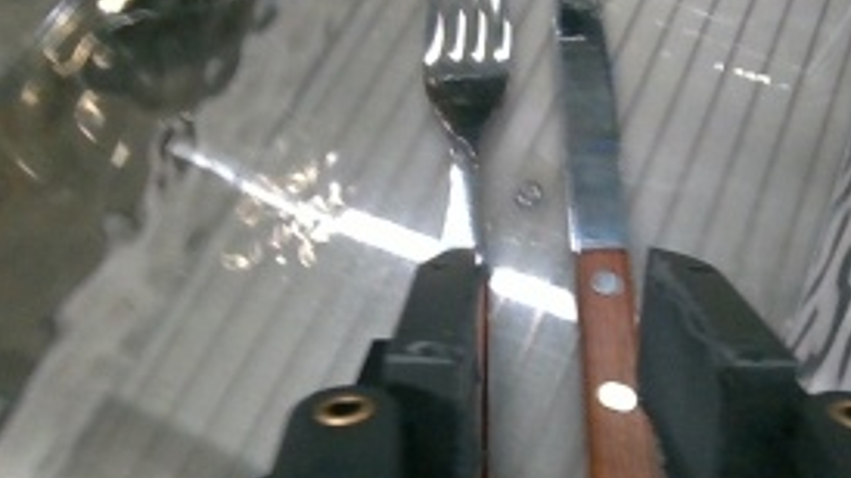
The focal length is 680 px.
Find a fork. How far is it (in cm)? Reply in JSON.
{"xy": [467, 26], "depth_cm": 19.9}
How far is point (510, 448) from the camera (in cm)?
16.1
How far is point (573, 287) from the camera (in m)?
0.174
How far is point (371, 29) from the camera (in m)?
0.202
